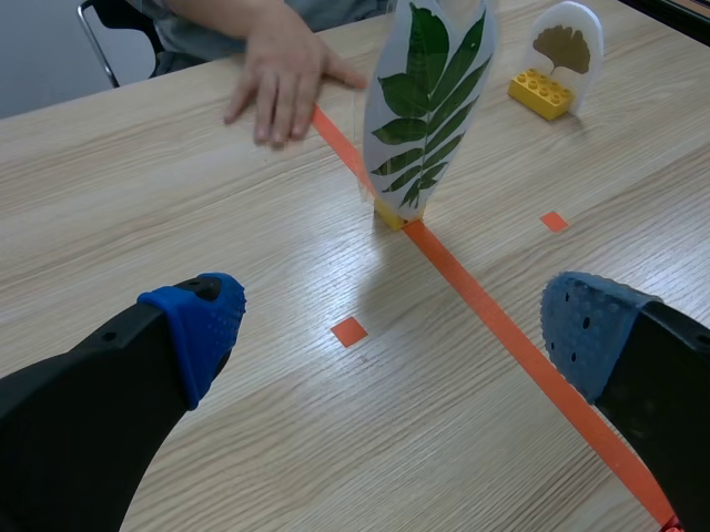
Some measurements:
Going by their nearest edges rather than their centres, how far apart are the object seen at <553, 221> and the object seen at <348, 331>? 19.9 cm.
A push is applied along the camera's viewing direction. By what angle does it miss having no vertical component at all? 55°.
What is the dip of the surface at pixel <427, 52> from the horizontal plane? 89°.
